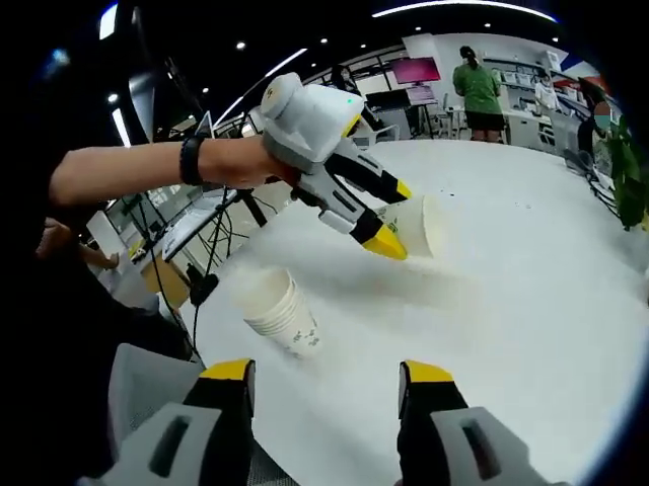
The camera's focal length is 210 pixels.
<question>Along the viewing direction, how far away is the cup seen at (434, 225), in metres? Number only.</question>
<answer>0.187</answer>
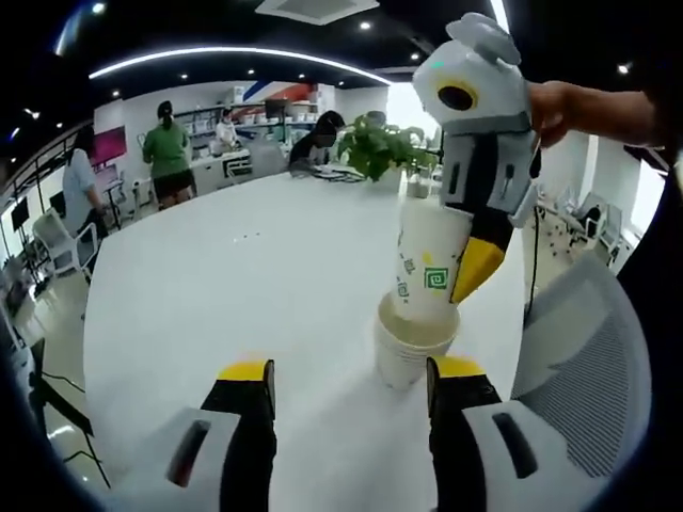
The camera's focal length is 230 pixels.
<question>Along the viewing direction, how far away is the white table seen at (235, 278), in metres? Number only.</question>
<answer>0.385</answer>
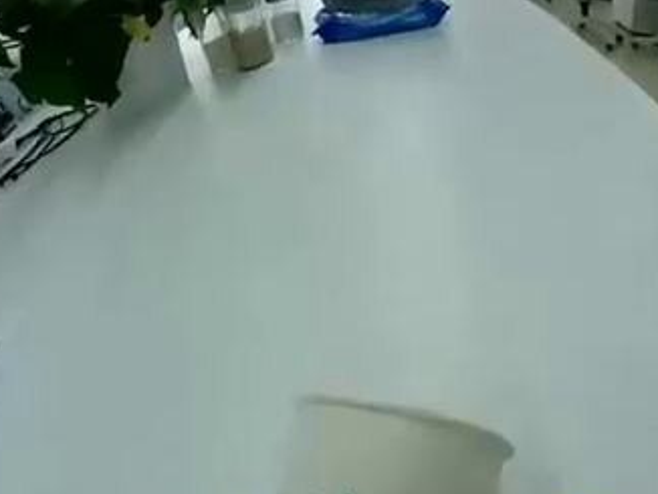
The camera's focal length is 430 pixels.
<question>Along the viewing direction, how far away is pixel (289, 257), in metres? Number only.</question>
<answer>0.250</answer>
